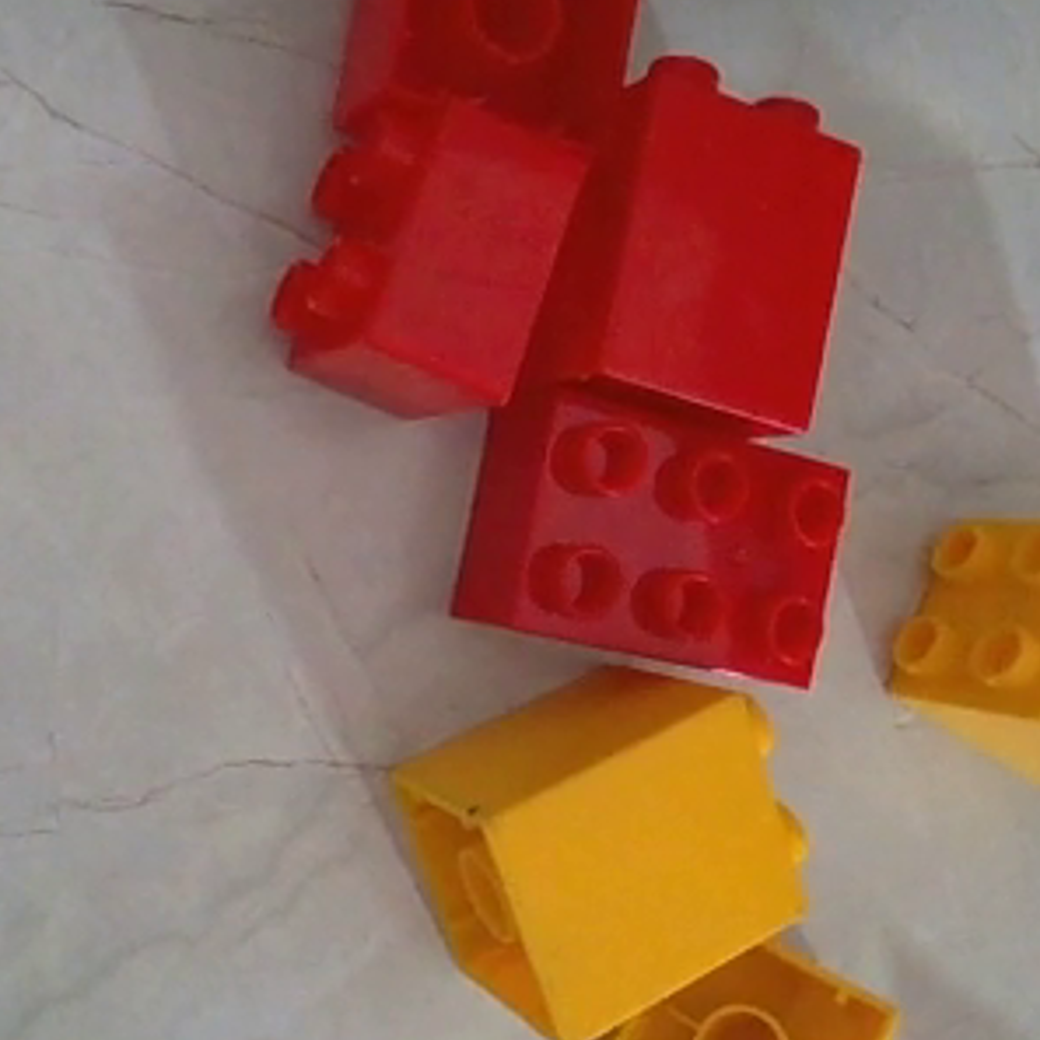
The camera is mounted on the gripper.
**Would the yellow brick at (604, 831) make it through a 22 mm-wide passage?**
no

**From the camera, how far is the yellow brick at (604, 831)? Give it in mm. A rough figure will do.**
About 166 mm from the camera.

